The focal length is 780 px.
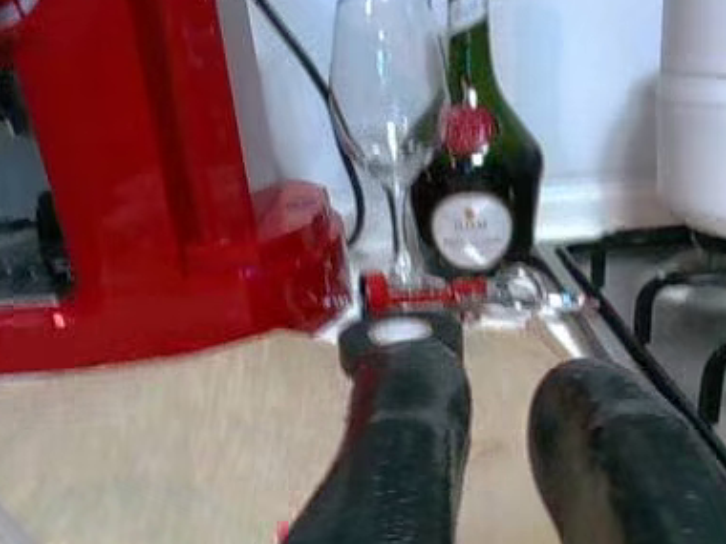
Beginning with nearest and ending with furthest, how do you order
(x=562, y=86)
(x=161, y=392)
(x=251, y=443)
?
(x=251, y=443) → (x=161, y=392) → (x=562, y=86)

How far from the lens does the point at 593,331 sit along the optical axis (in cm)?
44.3

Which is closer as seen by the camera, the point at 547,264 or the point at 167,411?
the point at 167,411

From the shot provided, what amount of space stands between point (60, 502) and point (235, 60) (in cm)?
28.8

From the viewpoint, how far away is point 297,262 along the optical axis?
493 mm

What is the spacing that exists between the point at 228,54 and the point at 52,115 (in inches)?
4.22

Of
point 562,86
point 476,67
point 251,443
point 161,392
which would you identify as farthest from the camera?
point 562,86

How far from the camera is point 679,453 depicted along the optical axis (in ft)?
0.23

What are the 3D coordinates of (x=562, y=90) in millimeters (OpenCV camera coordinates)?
(168, -151, 641)

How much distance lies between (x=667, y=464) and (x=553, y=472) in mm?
22

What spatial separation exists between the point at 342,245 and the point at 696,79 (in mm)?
255

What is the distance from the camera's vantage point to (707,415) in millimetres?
319

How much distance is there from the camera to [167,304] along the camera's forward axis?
0.47 metres

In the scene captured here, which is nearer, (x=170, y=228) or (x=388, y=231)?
(x=170, y=228)

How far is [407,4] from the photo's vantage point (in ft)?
1.67

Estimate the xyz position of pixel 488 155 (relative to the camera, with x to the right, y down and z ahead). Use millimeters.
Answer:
(89, -81, 541)

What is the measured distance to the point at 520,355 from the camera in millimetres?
433

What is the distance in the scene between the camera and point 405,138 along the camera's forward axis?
0.53 m

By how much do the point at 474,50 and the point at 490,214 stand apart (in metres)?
0.11

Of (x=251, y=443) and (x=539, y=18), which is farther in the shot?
(x=539, y=18)

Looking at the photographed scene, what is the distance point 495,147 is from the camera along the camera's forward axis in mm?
542

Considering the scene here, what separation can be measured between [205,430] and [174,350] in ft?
0.33

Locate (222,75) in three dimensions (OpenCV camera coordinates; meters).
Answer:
(-0.082, -0.115, 0.475)
